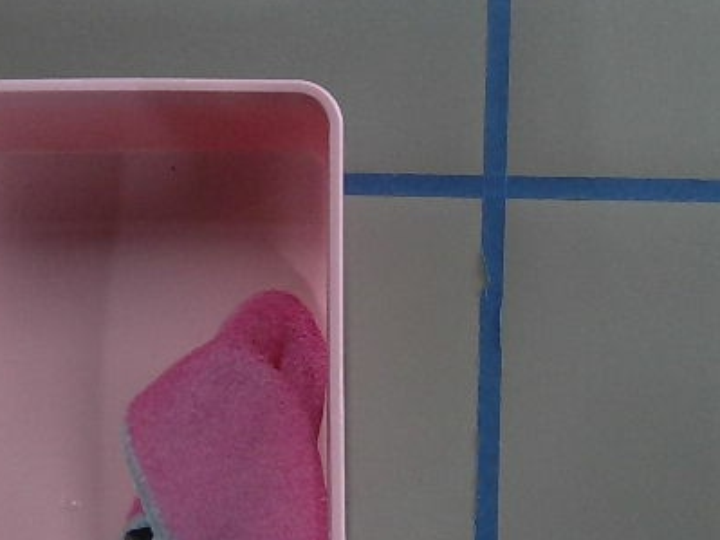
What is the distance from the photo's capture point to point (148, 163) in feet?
1.204

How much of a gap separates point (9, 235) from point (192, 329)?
0.091 m

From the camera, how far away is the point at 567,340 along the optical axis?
1.219ft

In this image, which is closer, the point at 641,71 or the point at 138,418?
the point at 138,418

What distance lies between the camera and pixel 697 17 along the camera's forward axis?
36.6cm

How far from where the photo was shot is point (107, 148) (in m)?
0.364

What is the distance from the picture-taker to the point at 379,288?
371mm

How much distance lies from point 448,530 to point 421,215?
13.9 cm

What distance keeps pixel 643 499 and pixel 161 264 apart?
23.6 cm

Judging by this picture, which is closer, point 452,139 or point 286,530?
point 286,530

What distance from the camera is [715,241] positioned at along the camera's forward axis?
14.54 inches

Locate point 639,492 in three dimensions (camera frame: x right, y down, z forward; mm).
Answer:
(123, 97, 374)

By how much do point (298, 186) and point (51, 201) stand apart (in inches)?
4.32

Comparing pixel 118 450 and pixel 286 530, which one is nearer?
pixel 286 530

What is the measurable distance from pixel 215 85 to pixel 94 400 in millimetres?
171

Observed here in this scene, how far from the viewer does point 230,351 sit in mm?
315

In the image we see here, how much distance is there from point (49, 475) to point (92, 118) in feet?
0.540

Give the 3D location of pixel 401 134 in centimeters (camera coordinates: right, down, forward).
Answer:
(1.8, -6.0, 36.9)

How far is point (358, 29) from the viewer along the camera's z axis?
1.205 ft

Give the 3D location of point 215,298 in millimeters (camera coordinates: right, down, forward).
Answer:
(-64, 13, 369)

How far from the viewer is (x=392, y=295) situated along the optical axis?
1.219 ft
